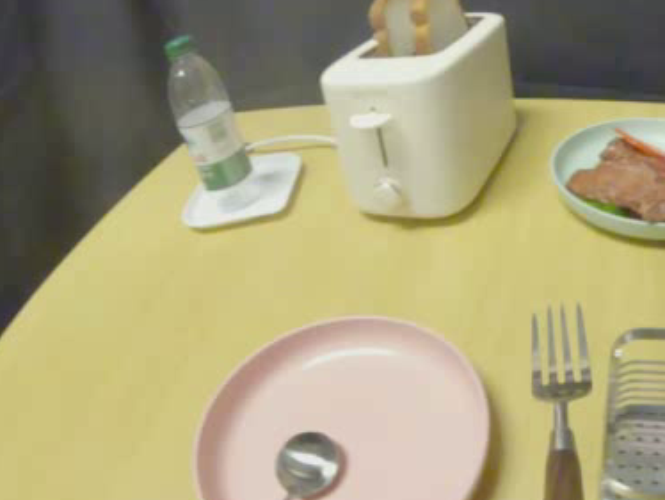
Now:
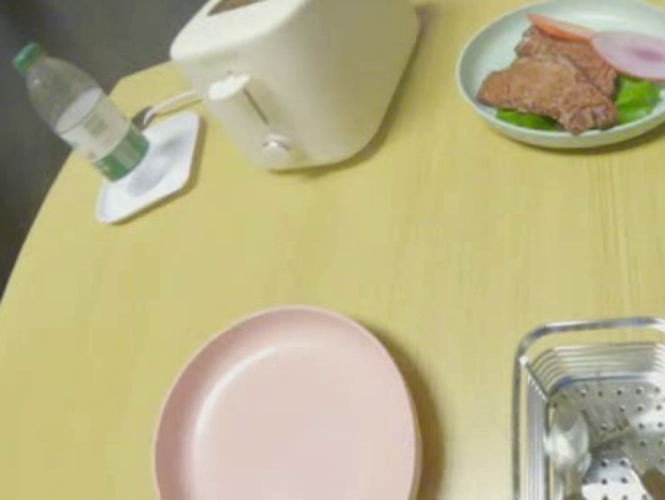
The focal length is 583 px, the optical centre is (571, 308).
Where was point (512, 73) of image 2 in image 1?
[599, 171]
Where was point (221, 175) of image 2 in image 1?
[315, 211]
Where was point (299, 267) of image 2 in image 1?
[382, 298]
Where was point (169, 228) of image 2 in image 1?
[254, 245]
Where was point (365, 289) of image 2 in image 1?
[443, 324]
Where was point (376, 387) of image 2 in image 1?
[456, 397]
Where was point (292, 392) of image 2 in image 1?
[357, 397]
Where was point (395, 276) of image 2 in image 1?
[474, 318]
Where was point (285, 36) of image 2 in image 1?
[427, 90]
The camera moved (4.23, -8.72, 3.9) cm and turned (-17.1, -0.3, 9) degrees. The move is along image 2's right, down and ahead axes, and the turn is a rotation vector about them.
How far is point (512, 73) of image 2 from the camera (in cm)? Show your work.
Same point in image 1: (599, 171)
Lens distortion: too large to triangulate
Estimated depth ≈ 43.8 cm
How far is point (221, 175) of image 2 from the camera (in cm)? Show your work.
Same point in image 1: (315, 211)
Lens distortion: too large to triangulate
Estimated depth ≈ 47.9 cm
